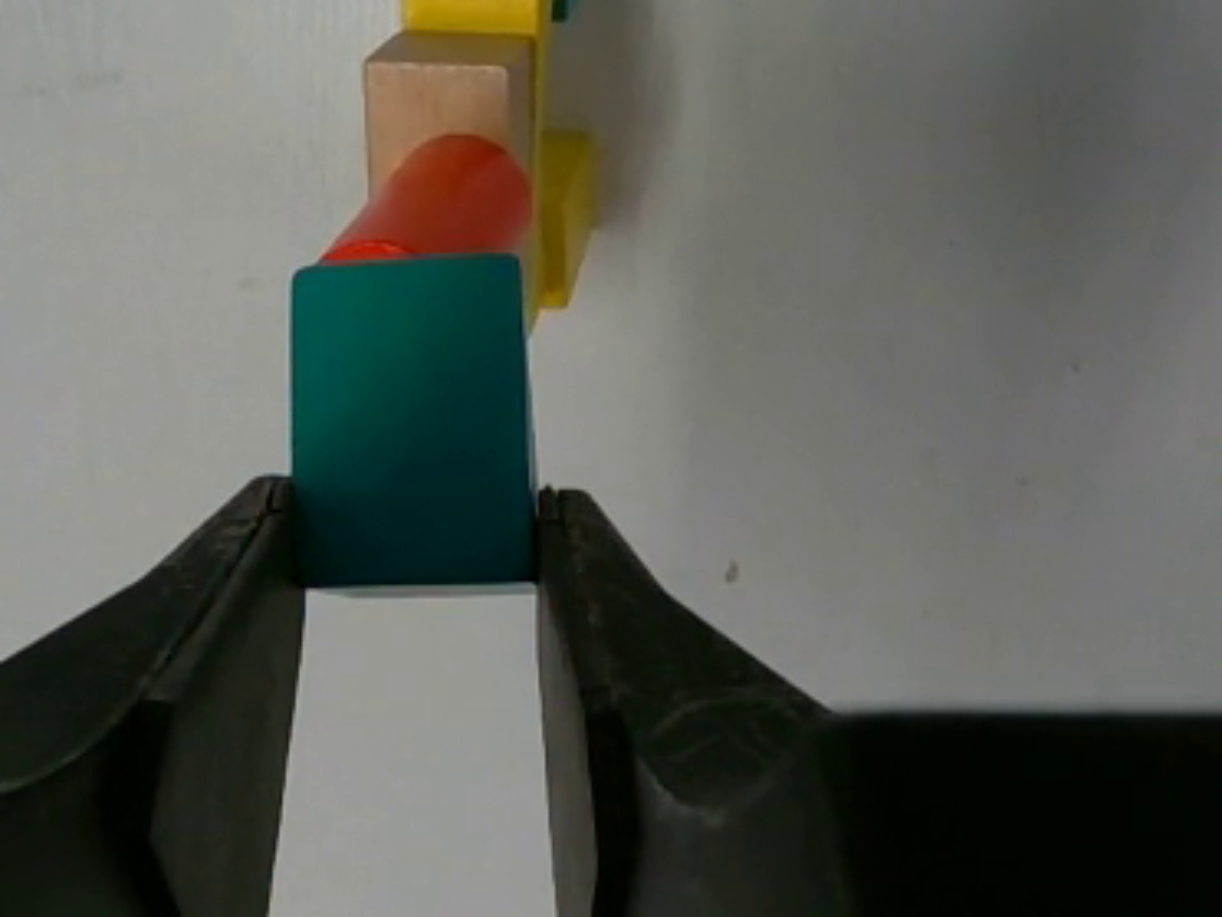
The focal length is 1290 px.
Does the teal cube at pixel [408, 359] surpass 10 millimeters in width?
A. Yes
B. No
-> A
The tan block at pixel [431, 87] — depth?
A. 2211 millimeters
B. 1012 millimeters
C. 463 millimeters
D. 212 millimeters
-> D
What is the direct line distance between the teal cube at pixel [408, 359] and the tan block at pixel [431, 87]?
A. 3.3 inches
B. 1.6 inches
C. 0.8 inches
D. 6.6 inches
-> A
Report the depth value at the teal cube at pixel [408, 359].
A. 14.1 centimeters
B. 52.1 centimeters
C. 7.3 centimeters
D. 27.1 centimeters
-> A
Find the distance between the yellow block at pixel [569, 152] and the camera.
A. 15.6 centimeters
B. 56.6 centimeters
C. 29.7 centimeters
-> C
